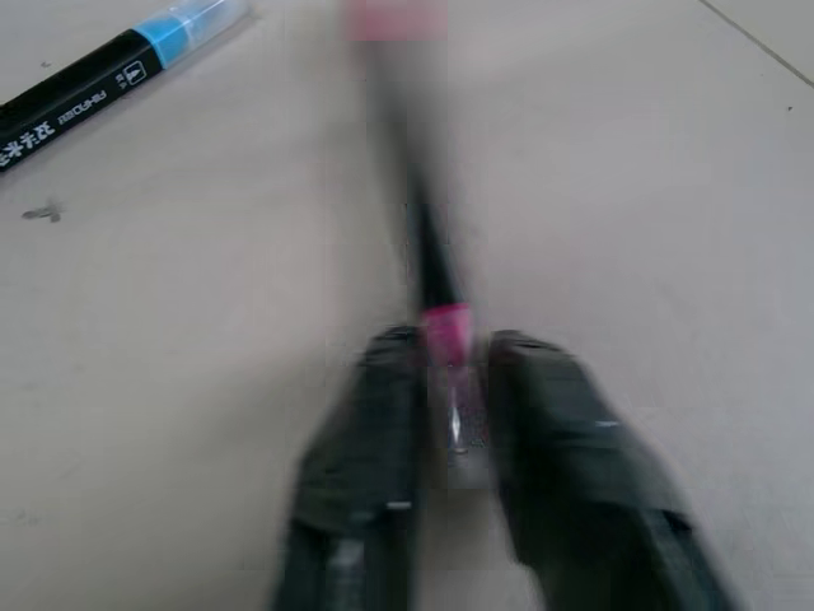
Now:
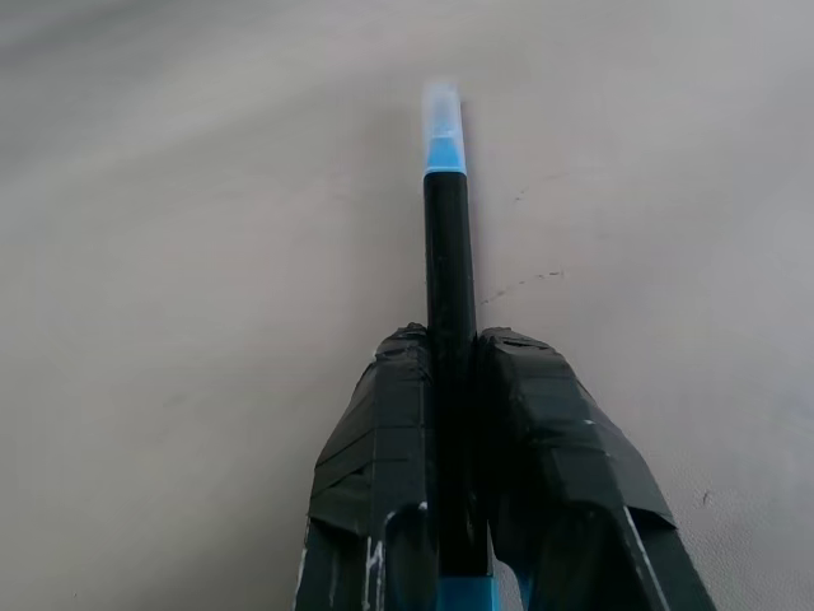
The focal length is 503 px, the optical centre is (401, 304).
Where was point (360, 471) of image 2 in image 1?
on the gripper
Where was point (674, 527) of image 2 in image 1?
on the gripper
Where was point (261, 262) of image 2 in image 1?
out of view
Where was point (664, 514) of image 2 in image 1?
on the gripper
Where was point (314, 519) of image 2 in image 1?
on the gripper
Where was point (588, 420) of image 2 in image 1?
on the gripper
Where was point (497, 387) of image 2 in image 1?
on the gripper
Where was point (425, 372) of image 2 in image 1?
on the gripper
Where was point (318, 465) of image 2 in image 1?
on the gripper
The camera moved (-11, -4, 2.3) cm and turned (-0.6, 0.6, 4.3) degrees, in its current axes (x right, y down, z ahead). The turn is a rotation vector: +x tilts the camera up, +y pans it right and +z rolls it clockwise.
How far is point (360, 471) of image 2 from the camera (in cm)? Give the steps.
In image 1: it moves with the camera, so can't triangulate
Depth by eye ~ 5.9 cm
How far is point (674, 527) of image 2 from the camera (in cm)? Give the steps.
In image 1: it moves with the camera, so can't triangulate
Depth by eye ~ 5.8 cm
